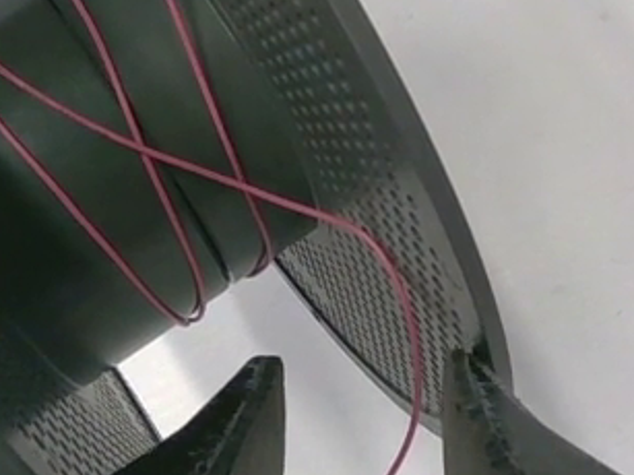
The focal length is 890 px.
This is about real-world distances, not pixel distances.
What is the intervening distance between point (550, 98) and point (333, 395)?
147mm

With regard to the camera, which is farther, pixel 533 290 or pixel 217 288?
pixel 533 290

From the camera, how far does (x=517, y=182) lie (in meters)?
0.35

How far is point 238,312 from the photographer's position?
14.35 inches

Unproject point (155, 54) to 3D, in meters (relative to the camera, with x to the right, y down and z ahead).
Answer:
(-0.028, -0.032, 0.157)

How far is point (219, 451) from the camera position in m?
0.10

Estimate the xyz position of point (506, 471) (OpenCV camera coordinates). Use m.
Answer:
(0.020, 0.025, 0.092)

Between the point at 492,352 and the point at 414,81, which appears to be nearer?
the point at 492,352

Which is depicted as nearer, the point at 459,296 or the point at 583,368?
the point at 459,296

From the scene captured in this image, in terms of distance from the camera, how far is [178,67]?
0.16 meters

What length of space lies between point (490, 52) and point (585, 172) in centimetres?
6.9

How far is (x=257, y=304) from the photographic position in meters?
0.36

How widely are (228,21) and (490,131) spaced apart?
22.1cm

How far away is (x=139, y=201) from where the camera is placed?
16.0 centimetres

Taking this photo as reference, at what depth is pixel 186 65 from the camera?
0.16 meters

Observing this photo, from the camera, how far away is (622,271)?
0.32 meters

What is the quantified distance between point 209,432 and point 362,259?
73mm
